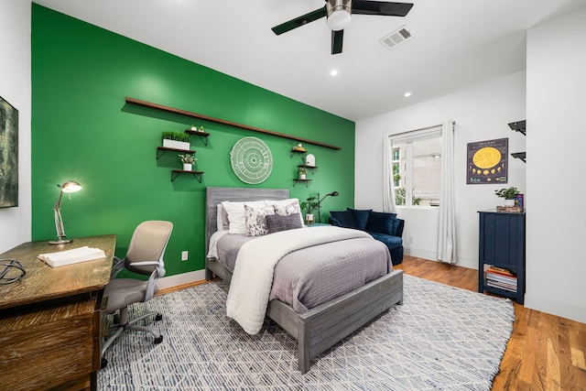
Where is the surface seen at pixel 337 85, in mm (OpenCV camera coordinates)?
(720, -1781, 3607)

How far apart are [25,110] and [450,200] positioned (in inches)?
212

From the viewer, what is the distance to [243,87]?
11.4ft

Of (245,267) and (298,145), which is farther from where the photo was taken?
(298,145)

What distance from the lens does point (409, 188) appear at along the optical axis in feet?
14.6

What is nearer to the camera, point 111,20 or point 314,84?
point 111,20

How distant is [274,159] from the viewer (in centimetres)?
385

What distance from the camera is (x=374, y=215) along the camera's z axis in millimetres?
4309

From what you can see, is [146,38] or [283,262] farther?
[146,38]

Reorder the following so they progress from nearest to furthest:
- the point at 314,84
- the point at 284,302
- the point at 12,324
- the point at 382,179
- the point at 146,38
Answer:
the point at 12,324, the point at 284,302, the point at 146,38, the point at 314,84, the point at 382,179

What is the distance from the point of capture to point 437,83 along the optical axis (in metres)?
3.50

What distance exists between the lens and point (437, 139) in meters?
4.15

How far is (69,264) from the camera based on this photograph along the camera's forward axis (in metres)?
1.42

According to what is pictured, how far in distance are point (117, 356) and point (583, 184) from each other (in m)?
4.23

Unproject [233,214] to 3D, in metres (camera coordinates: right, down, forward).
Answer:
(-0.79, 0.25, 2.95)

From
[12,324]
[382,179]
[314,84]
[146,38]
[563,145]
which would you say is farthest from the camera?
[382,179]

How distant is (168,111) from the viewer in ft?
9.06

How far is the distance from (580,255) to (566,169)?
2.71 feet

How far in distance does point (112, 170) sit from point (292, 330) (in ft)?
8.20

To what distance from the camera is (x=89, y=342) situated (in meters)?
1.04

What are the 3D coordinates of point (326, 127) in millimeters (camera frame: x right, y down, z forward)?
(706, -1431, 4699)

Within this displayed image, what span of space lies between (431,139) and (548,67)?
6.45 ft

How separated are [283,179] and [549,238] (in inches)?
132
